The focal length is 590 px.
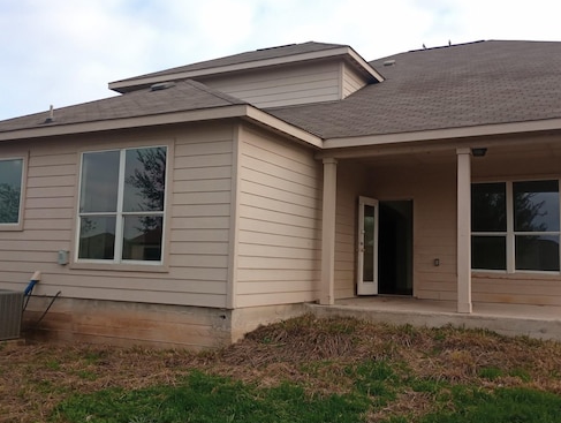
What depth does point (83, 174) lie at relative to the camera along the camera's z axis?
8472 millimetres

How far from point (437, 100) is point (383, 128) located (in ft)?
5.40

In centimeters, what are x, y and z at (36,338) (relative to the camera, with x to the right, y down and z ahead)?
(-355, 184, 856)

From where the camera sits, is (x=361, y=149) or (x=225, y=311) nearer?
(x=225, y=311)

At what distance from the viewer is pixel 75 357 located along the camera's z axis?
714 cm

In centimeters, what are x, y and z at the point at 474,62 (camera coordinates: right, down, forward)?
(414, -318, 1262)

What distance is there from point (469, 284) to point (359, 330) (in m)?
1.62

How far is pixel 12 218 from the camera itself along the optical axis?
9.03m

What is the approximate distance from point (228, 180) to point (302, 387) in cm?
290

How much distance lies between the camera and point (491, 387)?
211 inches

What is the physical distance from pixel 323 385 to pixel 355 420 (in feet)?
3.22

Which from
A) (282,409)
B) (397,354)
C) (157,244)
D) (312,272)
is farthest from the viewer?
(312,272)

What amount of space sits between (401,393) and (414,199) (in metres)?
6.01

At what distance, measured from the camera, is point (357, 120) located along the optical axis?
9.40 metres

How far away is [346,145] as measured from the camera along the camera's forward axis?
8677mm

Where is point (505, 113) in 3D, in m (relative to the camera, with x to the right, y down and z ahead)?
(3.05, -1.33, 8.06)

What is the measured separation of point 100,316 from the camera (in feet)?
26.3

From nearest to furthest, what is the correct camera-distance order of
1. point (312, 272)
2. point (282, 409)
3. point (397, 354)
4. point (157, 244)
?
point (282, 409) < point (397, 354) < point (157, 244) < point (312, 272)

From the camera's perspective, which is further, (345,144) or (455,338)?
(345,144)

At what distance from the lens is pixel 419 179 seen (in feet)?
35.5

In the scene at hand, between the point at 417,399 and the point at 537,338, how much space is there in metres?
2.88

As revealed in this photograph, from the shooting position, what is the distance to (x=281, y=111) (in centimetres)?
1126

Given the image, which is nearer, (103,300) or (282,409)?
(282,409)
